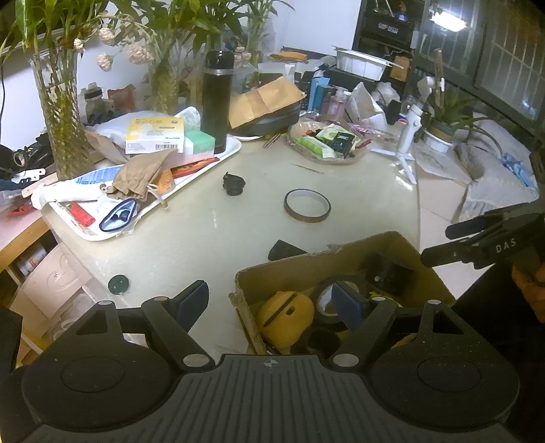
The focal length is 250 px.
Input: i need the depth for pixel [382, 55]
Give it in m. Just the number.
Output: 1.176
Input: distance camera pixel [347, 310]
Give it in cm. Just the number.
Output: 11.5
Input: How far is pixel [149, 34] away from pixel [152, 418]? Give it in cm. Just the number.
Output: 35.3
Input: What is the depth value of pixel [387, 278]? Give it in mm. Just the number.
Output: 278
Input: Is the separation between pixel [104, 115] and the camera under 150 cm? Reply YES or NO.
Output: YES
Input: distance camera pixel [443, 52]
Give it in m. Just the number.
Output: 1.412
